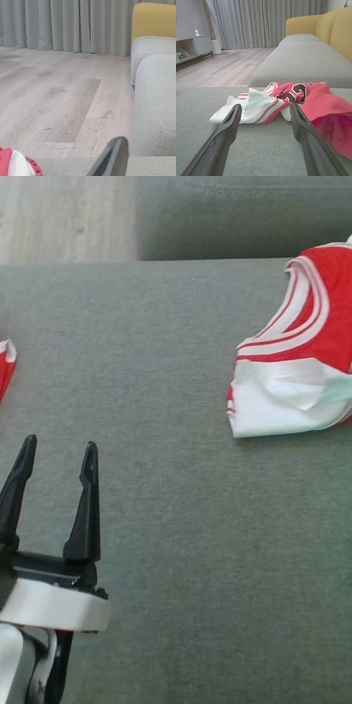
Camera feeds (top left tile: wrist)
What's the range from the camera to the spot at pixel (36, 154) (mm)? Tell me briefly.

The spot at pixel (36, 154) has a depth from the camera of 1183 millimeters.

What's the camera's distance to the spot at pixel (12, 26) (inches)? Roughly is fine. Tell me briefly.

The range from the camera to the spot at pixel (12, 26) is 150 inches.

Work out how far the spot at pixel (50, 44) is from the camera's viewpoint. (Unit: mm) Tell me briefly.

The distance from the camera to the spot at pixel (50, 44) is 3796 millimeters.

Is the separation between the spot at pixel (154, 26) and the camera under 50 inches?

No.

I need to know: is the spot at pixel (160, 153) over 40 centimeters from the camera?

Yes.

